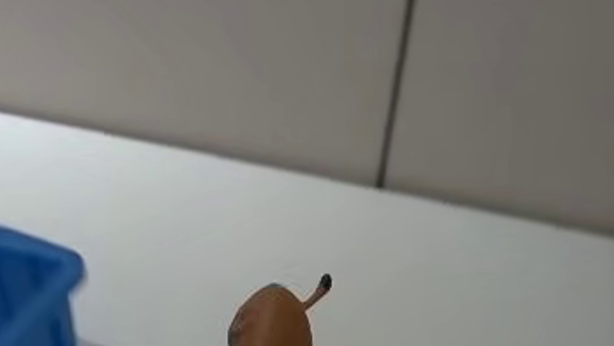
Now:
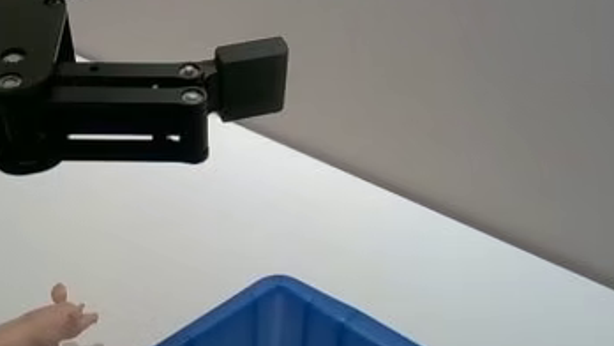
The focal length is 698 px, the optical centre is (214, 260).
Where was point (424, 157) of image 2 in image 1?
[4, 70]
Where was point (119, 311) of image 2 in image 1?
out of view
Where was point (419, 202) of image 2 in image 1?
[14, 114]
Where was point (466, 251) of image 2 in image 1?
[54, 145]
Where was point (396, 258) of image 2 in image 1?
out of view
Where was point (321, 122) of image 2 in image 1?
out of view
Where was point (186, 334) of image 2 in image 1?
out of view
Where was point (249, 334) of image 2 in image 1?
out of view
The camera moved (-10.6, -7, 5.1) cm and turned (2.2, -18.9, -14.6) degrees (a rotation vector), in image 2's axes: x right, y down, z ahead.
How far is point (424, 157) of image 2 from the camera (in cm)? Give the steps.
Same point in image 1: (4, 70)
Lens distortion: small
With the camera's turn undone = (4, 70) rotated by (-2.2, 18.9, 14.6) degrees = (287, 88)
Parallax in x = 287 − 424 = -137 px
Pixels from centre = 287 − 214 = 73 px
Depth = (focal length × move right − pixels from centre × move ahead) / parallax = (698 × (-10.6) − 73 × 5.1) / (-137) = (-7398.8 − 372.3) / (-137) = -7771.1 / (-137) = 56.7 cm
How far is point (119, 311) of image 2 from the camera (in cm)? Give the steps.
Same point in image 1: out of view, so can't triangulate
Estimated depth ≈ 47.1 cm
